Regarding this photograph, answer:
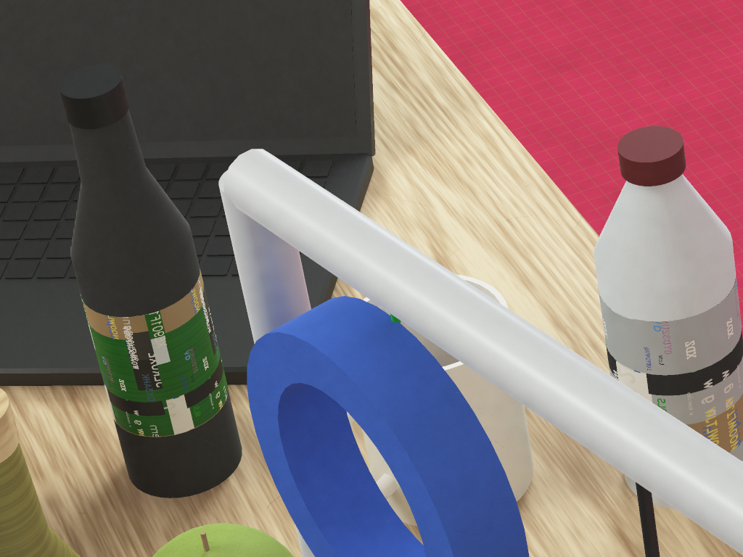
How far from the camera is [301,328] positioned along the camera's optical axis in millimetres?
845

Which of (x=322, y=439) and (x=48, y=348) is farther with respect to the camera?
(x=48, y=348)

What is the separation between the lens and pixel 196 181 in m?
1.691

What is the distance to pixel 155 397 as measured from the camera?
4.718 feet

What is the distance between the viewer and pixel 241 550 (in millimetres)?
1318

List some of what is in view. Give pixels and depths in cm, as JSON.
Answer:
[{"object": "bottle", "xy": [145, 302], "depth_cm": 140.6}]

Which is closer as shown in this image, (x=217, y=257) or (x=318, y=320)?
(x=318, y=320)

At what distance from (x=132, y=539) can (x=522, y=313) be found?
251mm

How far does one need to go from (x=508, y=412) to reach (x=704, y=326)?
113 millimetres

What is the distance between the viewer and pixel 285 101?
1696mm

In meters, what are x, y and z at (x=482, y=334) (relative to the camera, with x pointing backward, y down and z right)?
(-0.782, 0.015, 0.030)

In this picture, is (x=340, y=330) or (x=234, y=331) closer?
(x=340, y=330)

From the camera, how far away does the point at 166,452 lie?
1.458 m

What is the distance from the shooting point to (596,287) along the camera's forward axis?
5.137 ft

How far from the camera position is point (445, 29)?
3192 mm

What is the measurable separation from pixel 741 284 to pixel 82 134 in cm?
144.2

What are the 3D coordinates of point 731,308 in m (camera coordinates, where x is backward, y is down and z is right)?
(-1.357, 0.014, 0.167)

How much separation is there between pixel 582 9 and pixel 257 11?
1523mm
